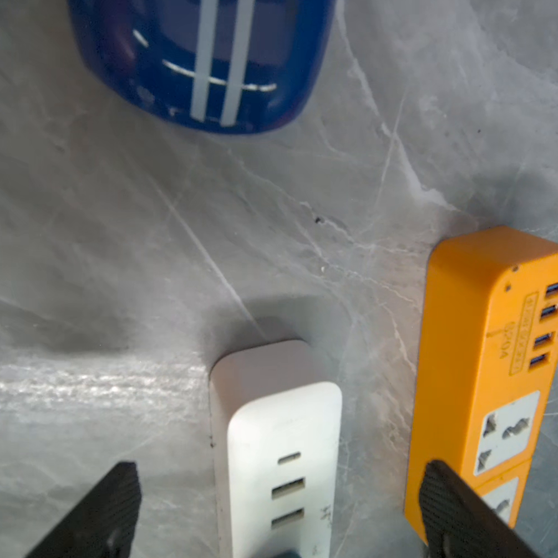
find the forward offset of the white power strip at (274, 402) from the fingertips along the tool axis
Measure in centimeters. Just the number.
2.3
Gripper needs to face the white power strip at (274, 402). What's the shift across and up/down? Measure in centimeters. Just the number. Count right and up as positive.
-0.3, +0.3
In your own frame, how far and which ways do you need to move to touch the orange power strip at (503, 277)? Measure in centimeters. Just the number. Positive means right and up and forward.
+7.7, +2.7, +5.3
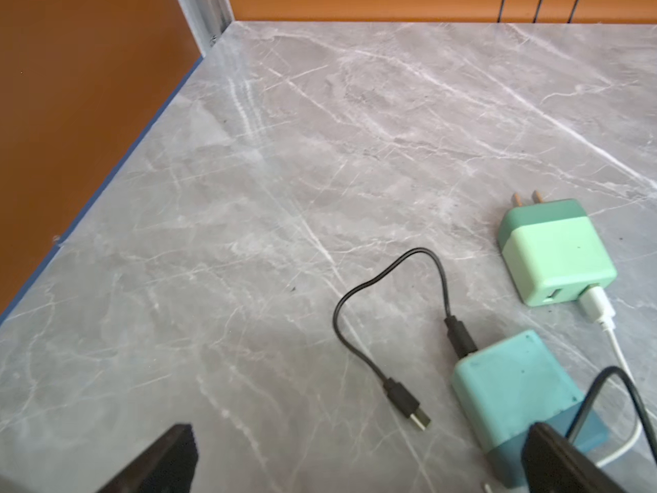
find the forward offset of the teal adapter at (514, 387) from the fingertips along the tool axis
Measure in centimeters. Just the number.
3.5
